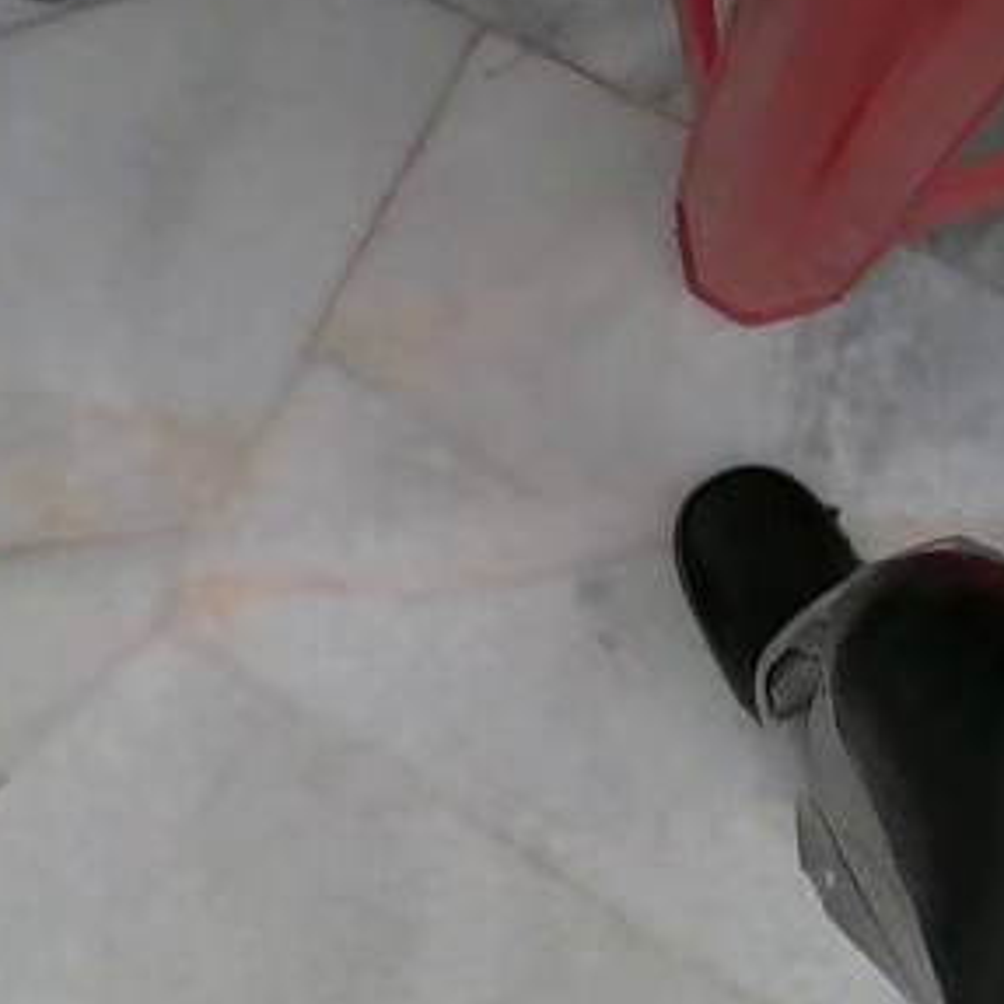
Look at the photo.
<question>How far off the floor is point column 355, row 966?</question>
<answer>It's 0 mm up.</answer>
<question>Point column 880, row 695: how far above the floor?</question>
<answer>Its height is 539 mm.</answer>
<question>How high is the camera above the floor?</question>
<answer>The camera is at 642 mm.</answer>
